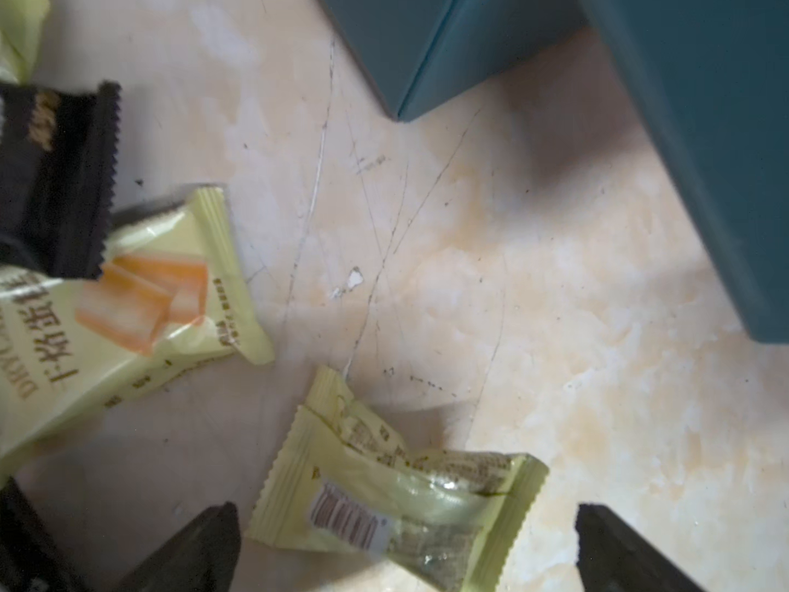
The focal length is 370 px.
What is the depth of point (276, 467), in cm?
12.2
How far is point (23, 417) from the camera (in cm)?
9.0
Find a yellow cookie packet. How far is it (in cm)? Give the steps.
Position in the image: (433, 508)
Opposite edges: (280, 449), (510, 548)
Size in the image = sqrt((510 - 280)^2 + (548 - 449)^2) = 250 px
Real size: about 7.9 cm
Distance = focal length * real size / size in the image = 370 * 7.9 / 250 = 11.7 cm
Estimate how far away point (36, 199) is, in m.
0.089
